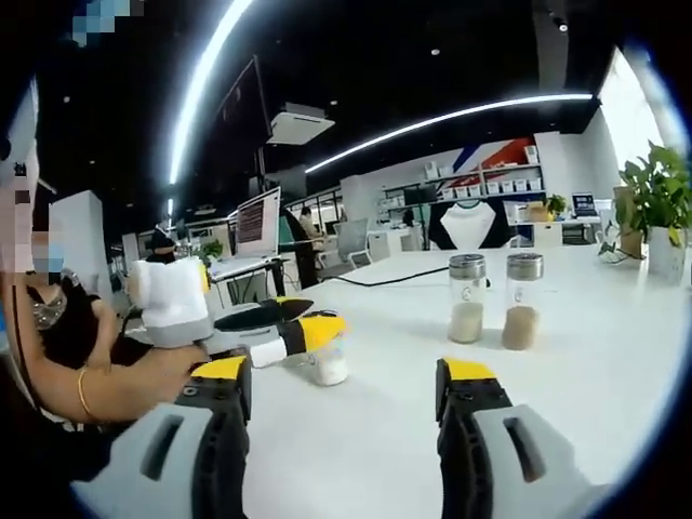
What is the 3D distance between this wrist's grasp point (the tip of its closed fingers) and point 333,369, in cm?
14.0

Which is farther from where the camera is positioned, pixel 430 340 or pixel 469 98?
pixel 469 98

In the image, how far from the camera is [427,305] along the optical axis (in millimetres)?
452

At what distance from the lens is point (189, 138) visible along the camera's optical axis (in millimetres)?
2580

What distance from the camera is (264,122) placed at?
0.559 m

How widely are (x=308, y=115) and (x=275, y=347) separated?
3.229 meters

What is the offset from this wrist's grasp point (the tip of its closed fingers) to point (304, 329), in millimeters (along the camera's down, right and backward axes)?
(7, -45, -65)

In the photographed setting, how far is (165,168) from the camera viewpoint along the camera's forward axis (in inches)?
118.67

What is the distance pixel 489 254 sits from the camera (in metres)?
0.813

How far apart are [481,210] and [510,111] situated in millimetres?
3954

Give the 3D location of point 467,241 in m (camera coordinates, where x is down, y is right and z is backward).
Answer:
(-0.089, 0.654, -1.070)

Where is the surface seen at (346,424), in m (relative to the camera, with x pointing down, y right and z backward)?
(0.163, 0.003, -0.181)

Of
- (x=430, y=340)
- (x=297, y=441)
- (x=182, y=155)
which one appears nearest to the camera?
(x=297, y=441)

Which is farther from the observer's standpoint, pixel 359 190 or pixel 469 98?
pixel 359 190

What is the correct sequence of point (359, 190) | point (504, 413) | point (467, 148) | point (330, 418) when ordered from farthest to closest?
point (359, 190) → point (467, 148) → point (330, 418) → point (504, 413)

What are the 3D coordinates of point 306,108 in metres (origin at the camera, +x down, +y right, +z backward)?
(-2.062, -0.503, -2.618)

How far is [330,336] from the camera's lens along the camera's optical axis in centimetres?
19.9

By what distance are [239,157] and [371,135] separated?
4.045 meters

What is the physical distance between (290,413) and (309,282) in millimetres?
2151

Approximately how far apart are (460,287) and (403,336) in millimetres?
126

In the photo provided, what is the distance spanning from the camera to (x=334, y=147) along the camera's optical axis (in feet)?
14.552

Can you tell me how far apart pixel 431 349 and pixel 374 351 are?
85mm

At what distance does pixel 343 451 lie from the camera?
0.146 meters

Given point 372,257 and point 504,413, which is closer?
point 504,413

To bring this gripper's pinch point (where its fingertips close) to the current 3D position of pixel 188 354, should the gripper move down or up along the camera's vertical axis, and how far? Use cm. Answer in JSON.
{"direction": "down", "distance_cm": 2.2}

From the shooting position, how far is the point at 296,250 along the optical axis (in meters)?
2.283

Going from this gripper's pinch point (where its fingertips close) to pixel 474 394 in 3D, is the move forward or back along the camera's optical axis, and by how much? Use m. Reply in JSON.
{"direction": "back", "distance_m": 0.065}
